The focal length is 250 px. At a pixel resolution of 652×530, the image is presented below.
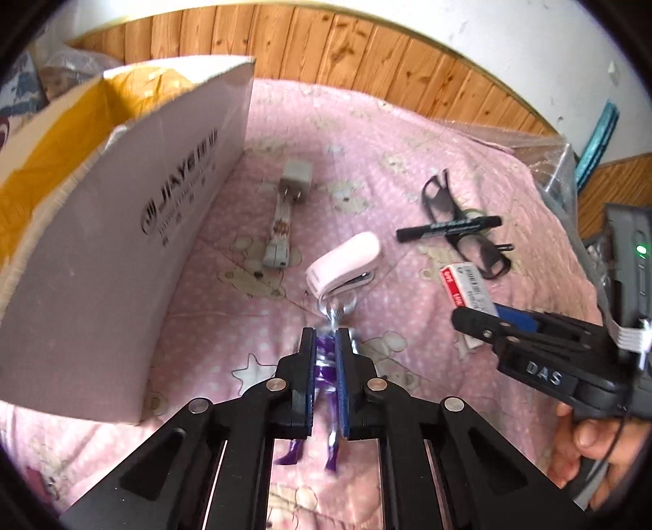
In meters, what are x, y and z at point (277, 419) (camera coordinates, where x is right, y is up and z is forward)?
(-0.014, -0.046, 0.067)

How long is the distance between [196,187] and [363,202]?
0.575ft

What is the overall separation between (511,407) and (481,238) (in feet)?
0.597

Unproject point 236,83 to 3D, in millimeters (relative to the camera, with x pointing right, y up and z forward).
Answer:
(-73, 159, 161)

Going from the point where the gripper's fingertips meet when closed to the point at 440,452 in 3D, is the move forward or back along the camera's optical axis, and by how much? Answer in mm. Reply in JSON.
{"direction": "back", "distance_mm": 77}

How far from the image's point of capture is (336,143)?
334 mm

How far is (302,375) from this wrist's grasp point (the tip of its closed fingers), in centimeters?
4.7

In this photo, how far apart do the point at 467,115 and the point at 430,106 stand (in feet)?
0.412

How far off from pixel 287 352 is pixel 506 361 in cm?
13.5

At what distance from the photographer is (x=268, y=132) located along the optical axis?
0.315 meters

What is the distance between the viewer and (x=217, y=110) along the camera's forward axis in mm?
149

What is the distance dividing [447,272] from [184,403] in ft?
0.700

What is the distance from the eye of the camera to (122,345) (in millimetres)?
93

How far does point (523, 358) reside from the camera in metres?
0.092

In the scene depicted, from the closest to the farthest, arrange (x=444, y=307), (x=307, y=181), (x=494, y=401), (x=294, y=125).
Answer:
(x=494, y=401) → (x=444, y=307) → (x=307, y=181) → (x=294, y=125)

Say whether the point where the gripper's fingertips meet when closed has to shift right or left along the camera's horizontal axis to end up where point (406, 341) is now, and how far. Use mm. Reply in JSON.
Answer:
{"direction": "right", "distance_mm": 67}

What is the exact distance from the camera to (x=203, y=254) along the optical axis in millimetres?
187

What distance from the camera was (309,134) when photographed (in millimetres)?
334

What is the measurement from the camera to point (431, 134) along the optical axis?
486 mm

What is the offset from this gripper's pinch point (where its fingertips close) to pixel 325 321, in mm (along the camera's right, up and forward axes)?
(2, -2, 49)

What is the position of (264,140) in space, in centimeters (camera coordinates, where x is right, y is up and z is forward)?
(-7.8, 17.3, 30.0)

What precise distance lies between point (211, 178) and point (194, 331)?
4.85 inches

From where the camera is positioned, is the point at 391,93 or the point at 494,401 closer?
the point at 494,401

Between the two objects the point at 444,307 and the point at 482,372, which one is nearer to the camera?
the point at 482,372

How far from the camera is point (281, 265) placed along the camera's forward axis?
0.197 meters

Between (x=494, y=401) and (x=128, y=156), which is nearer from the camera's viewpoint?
(x=128, y=156)

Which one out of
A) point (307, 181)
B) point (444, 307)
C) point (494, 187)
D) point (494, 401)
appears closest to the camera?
point (494, 401)
